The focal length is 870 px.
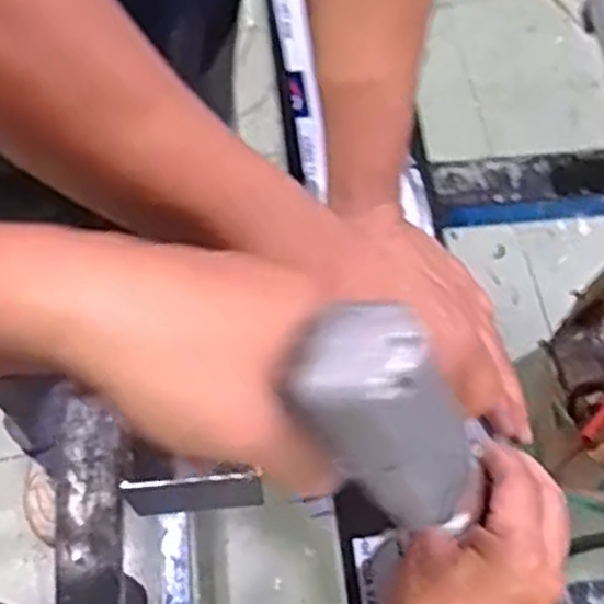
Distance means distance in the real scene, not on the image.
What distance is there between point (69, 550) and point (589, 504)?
3.519 feet

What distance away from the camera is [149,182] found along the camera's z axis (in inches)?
15.22

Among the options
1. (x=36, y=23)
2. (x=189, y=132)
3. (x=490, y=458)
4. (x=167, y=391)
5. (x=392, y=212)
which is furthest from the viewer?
(x=392, y=212)

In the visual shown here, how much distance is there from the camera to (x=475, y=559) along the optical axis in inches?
17.48

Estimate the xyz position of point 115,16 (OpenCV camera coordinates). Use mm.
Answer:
(-73, -111, 353)

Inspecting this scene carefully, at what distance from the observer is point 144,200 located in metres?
0.39

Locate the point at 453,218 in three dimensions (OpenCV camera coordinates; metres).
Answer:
(0.124, -0.067, 0.719)

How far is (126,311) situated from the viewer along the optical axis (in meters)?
0.29

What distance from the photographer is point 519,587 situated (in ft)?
1.45

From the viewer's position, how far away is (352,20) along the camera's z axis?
1.717 ft

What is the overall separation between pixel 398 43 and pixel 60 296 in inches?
12.78

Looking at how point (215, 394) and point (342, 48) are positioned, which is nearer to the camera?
point (215, 394)

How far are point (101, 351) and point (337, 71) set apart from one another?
0.31 metres

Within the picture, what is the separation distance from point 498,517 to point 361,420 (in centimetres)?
19.4

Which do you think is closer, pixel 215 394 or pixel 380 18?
pixel 215 394

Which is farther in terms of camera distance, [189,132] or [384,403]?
[189,132]

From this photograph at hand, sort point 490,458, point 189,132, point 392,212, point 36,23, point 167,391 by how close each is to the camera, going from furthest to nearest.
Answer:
1. point 392,212
2. point 490,458
3. point 189,132
4. point 36,23
5. point 167,391

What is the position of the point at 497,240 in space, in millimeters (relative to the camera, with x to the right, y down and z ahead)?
(363, -112, 1629)

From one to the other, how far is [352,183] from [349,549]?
0.23m

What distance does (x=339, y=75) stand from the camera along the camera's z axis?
534 mm

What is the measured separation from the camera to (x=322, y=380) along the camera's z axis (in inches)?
11.68

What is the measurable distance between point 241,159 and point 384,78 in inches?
6.92

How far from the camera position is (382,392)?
289mm
